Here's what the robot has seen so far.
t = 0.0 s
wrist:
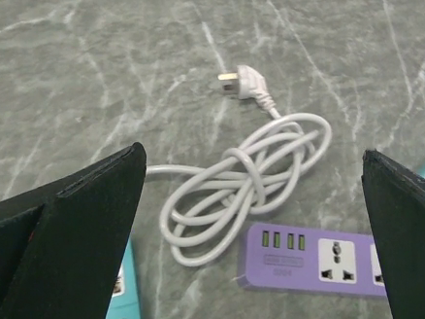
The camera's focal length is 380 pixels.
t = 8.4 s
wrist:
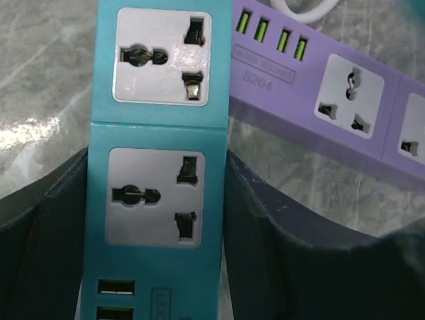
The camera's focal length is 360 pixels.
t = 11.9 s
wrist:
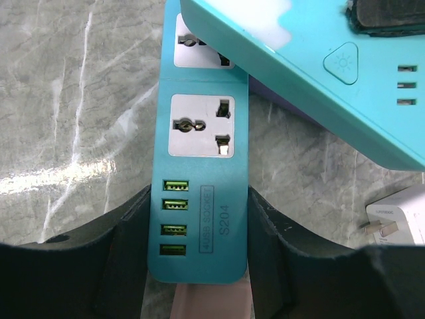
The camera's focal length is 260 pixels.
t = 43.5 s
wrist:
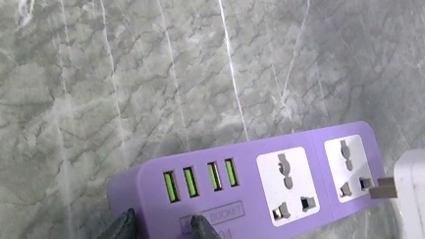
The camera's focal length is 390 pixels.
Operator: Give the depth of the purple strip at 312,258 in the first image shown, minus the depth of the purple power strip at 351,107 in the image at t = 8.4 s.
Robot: 13.6 cm
